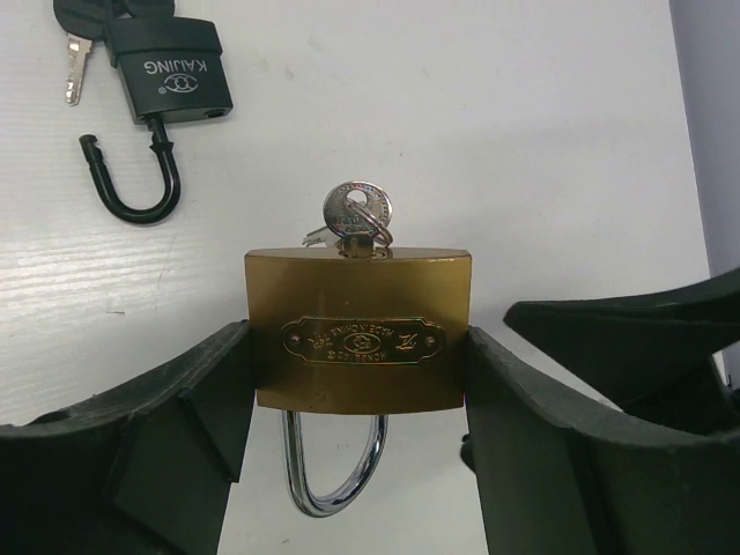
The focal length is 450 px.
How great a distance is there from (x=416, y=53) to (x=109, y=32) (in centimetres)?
20.9

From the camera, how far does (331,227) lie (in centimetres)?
13.6

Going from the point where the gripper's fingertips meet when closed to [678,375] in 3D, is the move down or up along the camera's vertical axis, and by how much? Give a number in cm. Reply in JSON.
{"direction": "down", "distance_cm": 2.7}

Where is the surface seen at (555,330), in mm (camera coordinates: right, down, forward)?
(89, 24, 222)

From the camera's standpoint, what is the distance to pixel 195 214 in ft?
0.862

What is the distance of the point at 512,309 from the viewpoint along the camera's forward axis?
229mm

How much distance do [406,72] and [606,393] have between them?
257 millimetres

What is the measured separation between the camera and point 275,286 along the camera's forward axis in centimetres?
13.1

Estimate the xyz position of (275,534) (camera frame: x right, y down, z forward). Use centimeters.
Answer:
(-6.1, 15.5, 27.5)

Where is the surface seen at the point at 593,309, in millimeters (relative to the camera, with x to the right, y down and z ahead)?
(103, 13, 213)

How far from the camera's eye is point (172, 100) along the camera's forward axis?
0.773 ft

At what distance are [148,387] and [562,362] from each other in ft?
0.652

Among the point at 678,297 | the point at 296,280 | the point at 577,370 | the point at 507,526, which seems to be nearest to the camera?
the point at 507,526

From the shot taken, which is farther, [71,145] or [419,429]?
[419,429]

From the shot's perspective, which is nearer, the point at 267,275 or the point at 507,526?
the point at 507,526

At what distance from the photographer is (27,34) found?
22.9 centimetres

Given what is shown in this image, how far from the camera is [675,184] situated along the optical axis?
497 mm

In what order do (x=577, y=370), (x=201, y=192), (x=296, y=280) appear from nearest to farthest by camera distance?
(x=296, y=280)
(x=577, y=370)
(x=201, y=192)

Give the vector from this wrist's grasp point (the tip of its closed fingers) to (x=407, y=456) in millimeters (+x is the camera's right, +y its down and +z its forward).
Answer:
(28, 108, 171)

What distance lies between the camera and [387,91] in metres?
0.328

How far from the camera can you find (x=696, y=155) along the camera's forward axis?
1.865ft

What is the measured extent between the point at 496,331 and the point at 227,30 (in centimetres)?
28.5

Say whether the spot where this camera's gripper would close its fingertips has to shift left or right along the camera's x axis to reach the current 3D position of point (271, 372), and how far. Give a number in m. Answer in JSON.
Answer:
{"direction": "left", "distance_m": 0.027}

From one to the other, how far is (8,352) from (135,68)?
0.507 ft

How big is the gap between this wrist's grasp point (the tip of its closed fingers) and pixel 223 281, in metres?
0.147

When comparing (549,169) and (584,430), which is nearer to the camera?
(584,430)

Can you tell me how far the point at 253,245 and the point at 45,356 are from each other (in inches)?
4.78
